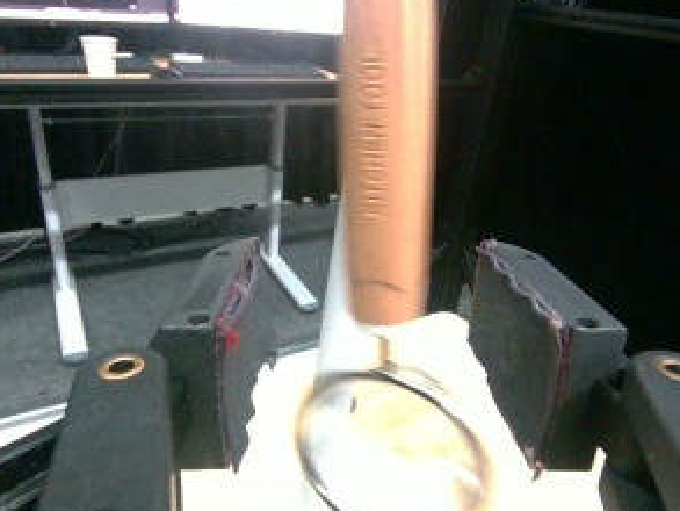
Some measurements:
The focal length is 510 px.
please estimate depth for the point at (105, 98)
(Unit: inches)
36.6in

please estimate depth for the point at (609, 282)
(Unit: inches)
42.3in

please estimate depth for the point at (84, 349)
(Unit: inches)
51.7in

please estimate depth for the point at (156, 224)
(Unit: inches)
81.2in

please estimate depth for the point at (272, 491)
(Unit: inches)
16.8in

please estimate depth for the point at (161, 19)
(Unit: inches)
60.6in

